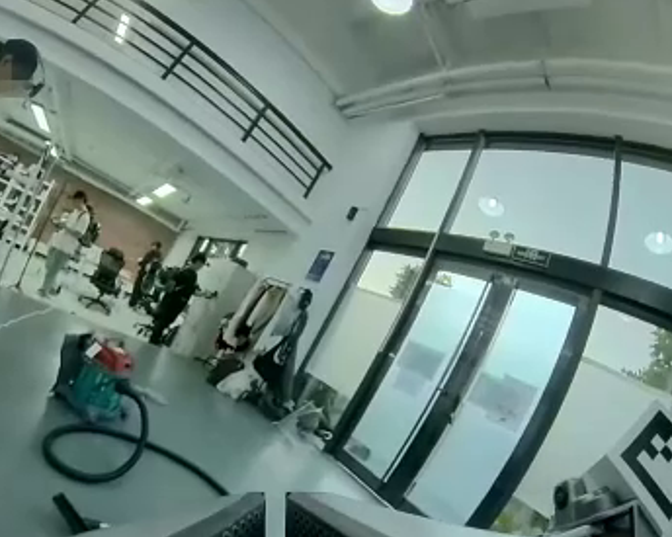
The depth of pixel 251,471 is 1580 millimetres.
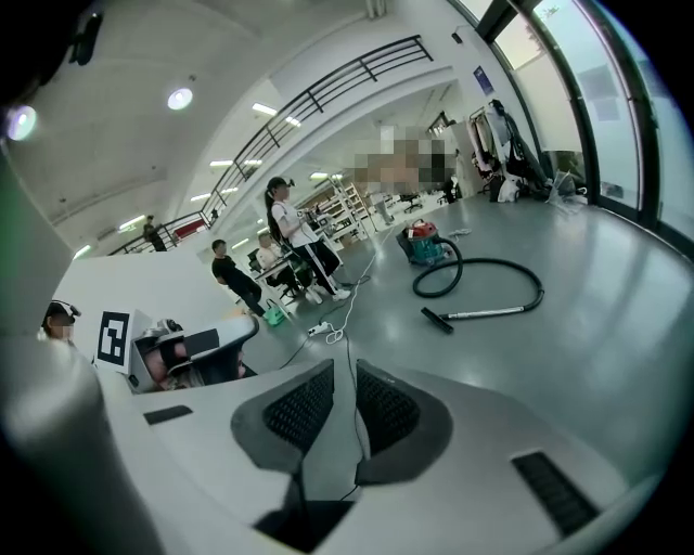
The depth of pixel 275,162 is 3046 millimetres.
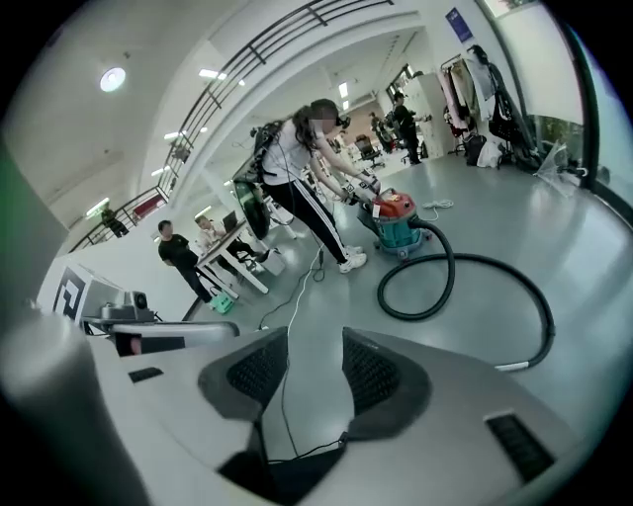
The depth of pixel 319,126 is 693 millimetres.
